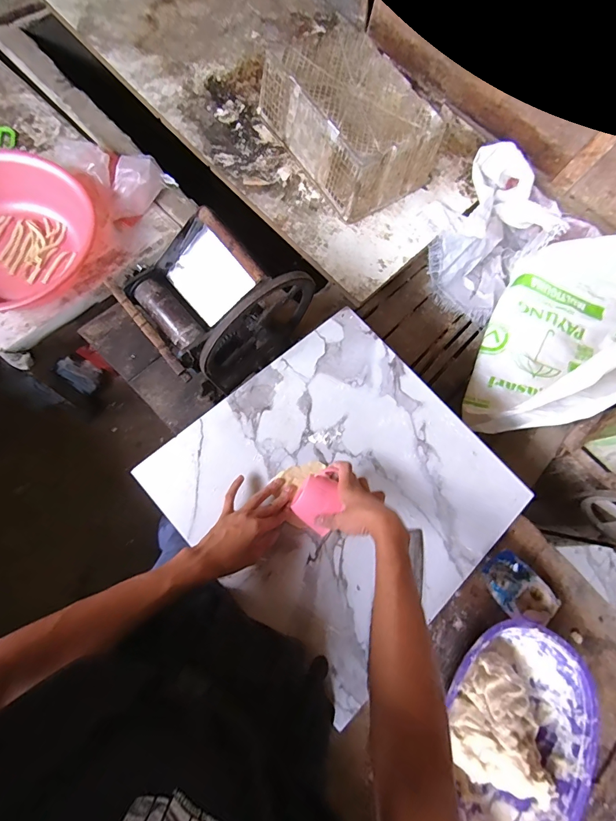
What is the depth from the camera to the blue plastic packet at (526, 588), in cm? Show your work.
Opposite edges: (487, 560), (549, 621)
True size across the line of sight ≈ 14.4 cm
Size in the image = √((549 − 487)² + (621 − 560)²) = 87 px
Focal length ≈ 380 px
Depth = focal length × true size / size in the image = 380 × 14.4 / 87 = 62.9 cm
